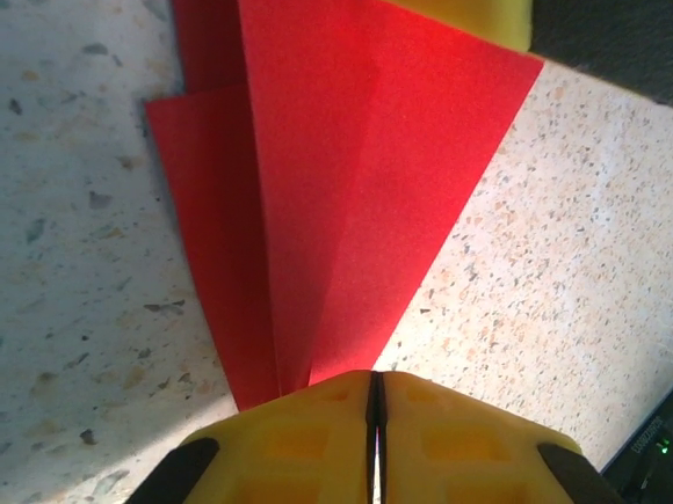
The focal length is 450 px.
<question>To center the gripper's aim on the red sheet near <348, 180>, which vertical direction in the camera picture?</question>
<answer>The answer is up.</answer>
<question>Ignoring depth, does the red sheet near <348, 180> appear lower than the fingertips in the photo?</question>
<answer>No.</answer>
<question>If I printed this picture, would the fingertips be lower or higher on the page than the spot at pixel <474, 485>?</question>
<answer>In the picture, the fingertips appear higher than the spot at pixel <474, 485>.</answer>
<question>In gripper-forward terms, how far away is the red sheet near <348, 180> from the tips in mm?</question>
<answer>Roughly 21mm.</answer>
